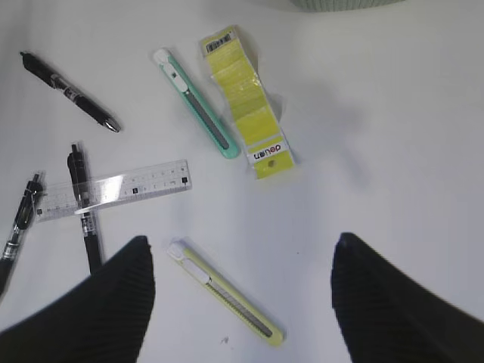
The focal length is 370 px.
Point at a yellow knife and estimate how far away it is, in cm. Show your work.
Pixel: (227, 293)
Opposite edges: (171, 243), (281, 343)
Span in the image = √((281 - 171)² + (343 - 243)²) = 149 px
Physical span ≈ 12.9 cm
Distance from the camera = focal length × physical span / span in the image = 370 × 12.9 / 149 = 32.0 cm
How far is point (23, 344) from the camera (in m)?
0.065
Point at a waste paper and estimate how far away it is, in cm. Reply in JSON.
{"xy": [246, 106], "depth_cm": 33.7}
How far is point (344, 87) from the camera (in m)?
0.329
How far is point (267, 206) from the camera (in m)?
0.337
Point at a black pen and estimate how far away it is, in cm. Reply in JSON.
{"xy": [83, 212], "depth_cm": 37.0}
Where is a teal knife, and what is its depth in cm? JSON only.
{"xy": [195, 102], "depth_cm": 35.0}
